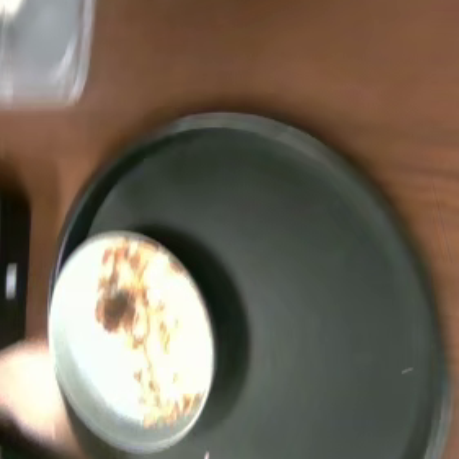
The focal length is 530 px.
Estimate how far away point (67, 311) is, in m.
0.51
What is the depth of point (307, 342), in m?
0.39
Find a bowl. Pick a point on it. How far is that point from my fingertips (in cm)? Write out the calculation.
Where the fingertips would meet: pixel (216, 436), depth ≈ 9.5 cm
Bowl: pixel (129, 322), depth ≈ 47.4 cm
Forward = object depth − fingertip depth = 47.4 − 9.5 = 37.9 cm
Right of the fingertips ≈ -7.8 cm
Down from the fingertips ≈ 3.7 cm
Total distance = √(forward² + right² + down²) = √(37.9² + (-7.8)² + 3.7²) = 38.9 cm
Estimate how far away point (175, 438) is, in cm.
44.4
